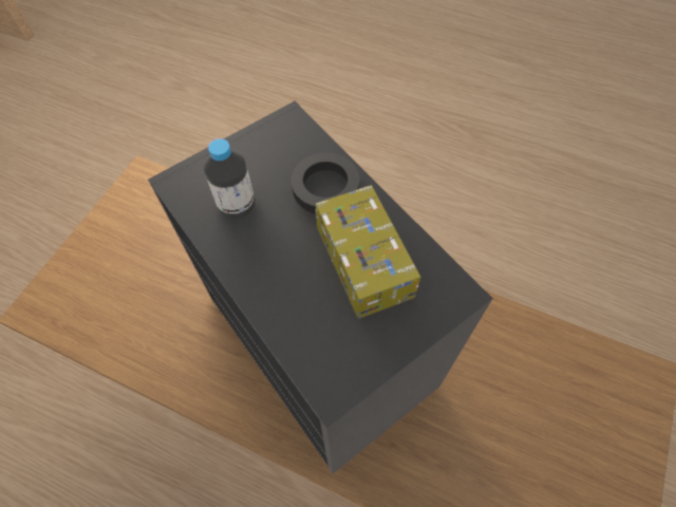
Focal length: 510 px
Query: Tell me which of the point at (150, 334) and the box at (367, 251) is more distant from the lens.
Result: The point at (150, 334) is more distant.
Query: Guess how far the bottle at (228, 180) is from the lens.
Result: Estimated at 0.76 m.
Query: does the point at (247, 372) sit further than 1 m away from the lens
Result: Yes
